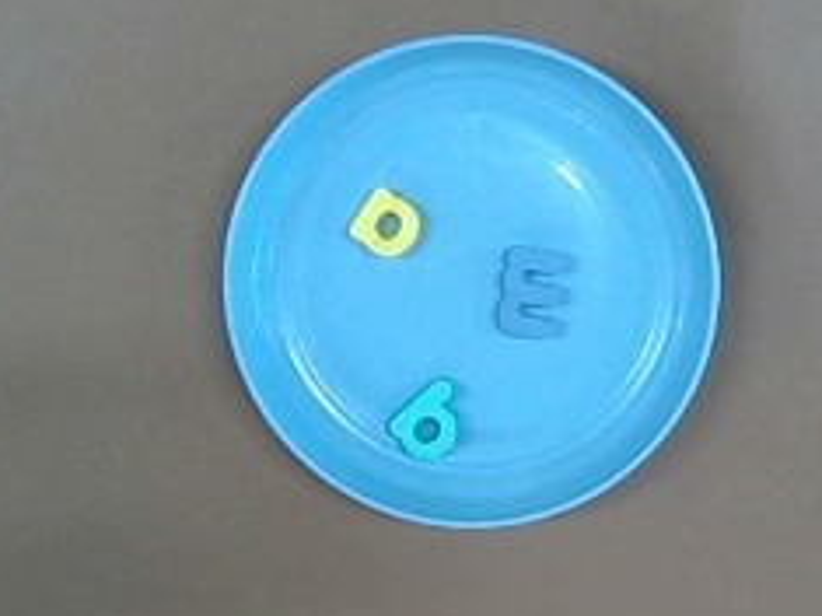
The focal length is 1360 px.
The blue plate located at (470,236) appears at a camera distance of 22.0 inches.
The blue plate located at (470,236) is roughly 7.8 inches across.
